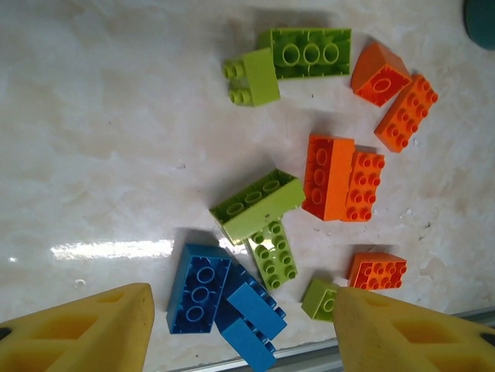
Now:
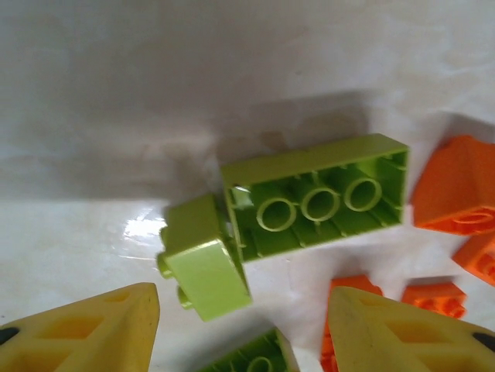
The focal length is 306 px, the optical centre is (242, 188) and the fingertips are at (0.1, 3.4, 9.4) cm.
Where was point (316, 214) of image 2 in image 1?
[310, 60]
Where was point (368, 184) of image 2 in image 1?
[333, 47]
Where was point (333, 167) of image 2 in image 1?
[319, 31]
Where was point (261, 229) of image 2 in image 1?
[283, 63]
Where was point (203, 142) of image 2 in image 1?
[248, 22]
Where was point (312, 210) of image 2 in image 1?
[308, 57]
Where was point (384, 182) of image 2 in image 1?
[340, 49]
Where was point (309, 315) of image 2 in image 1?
[296, 162]
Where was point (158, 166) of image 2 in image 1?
[225, 30]
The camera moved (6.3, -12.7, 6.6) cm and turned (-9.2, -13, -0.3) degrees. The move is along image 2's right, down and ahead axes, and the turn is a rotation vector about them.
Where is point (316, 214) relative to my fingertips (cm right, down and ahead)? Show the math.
Same point in image 1: (310, 60)
Lens distortion: small
Corrected for the turn = (310, 60) rotated by (9.2, 13, 0.3) degrees = (400, -17)
Disparity in y = -17 − 214 = -231 px
Pixels from centre = -17 − 188 = -205 px
Depth = (focal length × move down − pixels from centre × move ahead) ÷ disparity = (306 × (-12.7) − (-205) × 6.6) ÷ (-231) = (-3886.2 − (-1353)) ÷ (-231) = -2533.2 ÷ (-231) = 11.0 cm
Right of the camera = (x − centre x) × depth ÷ focal length = (316 − 242) × 11.0 ÷ 306 = 2.7 cm
Down from the camera = (y − centre y) × depth ÷ focal length = (214 − 188) × 11.0 ÷ 306 = 0.9 cm
Offset = (right, down, depth) − fingertips = (2.7, 0.9, 11.0) − (0.1, 3.4, 9.4) = (2.6, -2.5, 1.6) cm
Between the fingers? no
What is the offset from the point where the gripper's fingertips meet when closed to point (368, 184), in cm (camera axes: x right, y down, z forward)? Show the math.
Same point in image 1: (333, 47)
Lens distortion: small
Corrected for the turn = (333, 47) rotated by (9.2, 13, 0.3) degrees = (431, -38)
Disparity in y = -38 − 184 = -222 px
Pixels from centre = -38 − 188 = -226 px
Depth = (focal length × move down − pixels from centre × move ahead) ÷ disparity = (306 × (-12.7) − (-226) × 6.6) ÷ (-222) = (-3886.2 − (-1491.6)) ÷ (-222) = -2394.6 ÷ (-222) = 10.8 cm
Right of the camera = (x − centre x) × depth ÷ focal length = (368 − 242) × 10.8 ÷ 306 = 4.4 cm
Down from the camera = (y − centre y) × depth ÷ focal length = (184 − 188) × 10.8 ÷ 306 = -0.1 cm
Offset = (right, down, depth) − fingertips = (4.4, -0.1, 10.8) − (0.1, 3.4, 9.4) = (4.3, -3.5, 1.4) cm
Between the fingers? no
